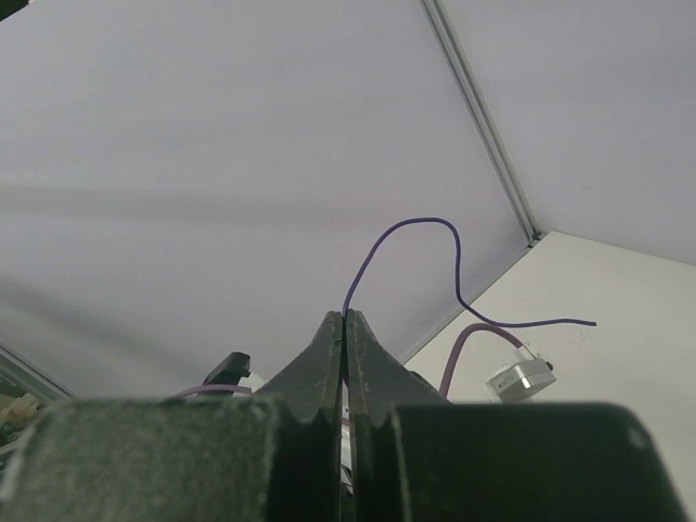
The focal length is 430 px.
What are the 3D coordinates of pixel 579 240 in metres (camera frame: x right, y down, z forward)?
(0.533, -0.060, 0.978)

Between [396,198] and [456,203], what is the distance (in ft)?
0.54

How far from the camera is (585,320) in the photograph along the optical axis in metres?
0.81

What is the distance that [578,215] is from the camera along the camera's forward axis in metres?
0.94

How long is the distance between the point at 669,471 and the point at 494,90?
2.391ft

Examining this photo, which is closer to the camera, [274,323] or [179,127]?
[179,127]

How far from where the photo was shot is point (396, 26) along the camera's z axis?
0.83 m

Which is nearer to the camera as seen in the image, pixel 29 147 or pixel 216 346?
pixel 29 147

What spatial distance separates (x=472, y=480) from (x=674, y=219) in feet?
2.97

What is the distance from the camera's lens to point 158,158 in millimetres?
730

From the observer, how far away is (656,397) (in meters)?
0.64

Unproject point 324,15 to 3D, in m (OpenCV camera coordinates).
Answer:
(-0.045, -0.459, 0.770)

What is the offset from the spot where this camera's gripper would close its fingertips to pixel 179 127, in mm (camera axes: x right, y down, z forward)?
(-292, -258, 580)

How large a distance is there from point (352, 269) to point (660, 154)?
1.940 feet

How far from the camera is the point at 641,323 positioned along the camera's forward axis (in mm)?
742

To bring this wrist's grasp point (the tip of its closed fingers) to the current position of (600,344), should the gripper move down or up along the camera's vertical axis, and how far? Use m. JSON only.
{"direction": "down", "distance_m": 0.121}

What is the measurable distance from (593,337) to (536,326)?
11.1cm

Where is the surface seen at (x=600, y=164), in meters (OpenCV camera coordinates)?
(0.470, -0.191, 0.787)

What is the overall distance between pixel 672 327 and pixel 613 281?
0.16 m

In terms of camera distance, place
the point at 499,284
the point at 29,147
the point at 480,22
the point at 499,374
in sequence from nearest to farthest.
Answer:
1. the point at 499,374
2. the point at 29,147
3. the point at 480,22
4. the point at 499,284

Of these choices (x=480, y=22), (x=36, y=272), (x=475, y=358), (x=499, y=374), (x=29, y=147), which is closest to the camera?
(x=499, y=374)

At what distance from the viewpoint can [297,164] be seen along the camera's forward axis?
82.9 centimetres

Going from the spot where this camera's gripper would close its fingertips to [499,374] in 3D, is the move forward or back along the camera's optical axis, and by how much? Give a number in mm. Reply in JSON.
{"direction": "forward", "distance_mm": 243}

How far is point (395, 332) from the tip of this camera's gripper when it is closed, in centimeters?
91.1

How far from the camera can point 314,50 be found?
0.78 meters

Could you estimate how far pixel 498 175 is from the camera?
102.9 cm

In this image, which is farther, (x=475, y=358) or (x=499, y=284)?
(x=499, y=284)
